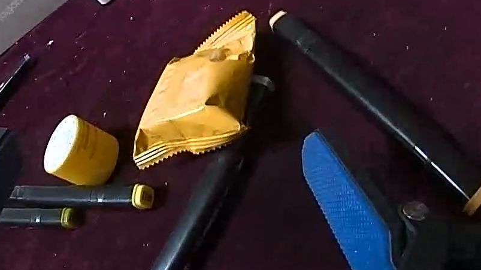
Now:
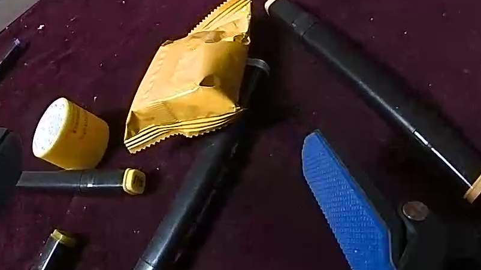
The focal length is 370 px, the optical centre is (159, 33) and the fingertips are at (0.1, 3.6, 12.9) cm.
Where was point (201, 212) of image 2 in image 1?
[208, 226]
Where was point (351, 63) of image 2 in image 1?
[352, 79]
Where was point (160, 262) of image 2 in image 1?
out of view
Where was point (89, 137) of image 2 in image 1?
[99, 154]
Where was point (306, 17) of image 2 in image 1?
[310, 35]
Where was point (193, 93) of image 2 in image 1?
[199, 111]
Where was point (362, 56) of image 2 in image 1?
[363, 72]
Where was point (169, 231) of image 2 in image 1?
[177, 245]
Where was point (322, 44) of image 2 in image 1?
[325, 60]
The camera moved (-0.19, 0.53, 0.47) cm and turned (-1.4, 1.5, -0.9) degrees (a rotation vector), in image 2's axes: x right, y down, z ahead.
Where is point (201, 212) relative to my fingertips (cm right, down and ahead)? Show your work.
In image 1: (208, 226)
Lens distortion: too large to triangulate
Estimated depth ≈ 14.9 cm
Right of the camera ≈ 1.9 cm
Down from the camera ≈ 7.9 cm
Offset = (right, down, depth) - fingertips = (1.9, 7.9, 14.9) - (0.1, 3.6, 12.9) = (1.8, 4.3, 2.0) cm
Would the fingertips close on that exact spot? no
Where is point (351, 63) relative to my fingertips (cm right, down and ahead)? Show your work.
In image 1: (352, 79)
Lens distortion: too large to triangulate
Estimated depth ≈ 14.4 cm
Right of the camera ≈ 8.3 cm
Down from the camera ≈ 1.3 cm
Offset = (right, down, depth) - fingertips = (8.3, 1.3, 14.4) - (0.1, 3.6, 12.9) = (8.2, -2.3, 1.5) cm
Would the fingertips close on that exact spot? no
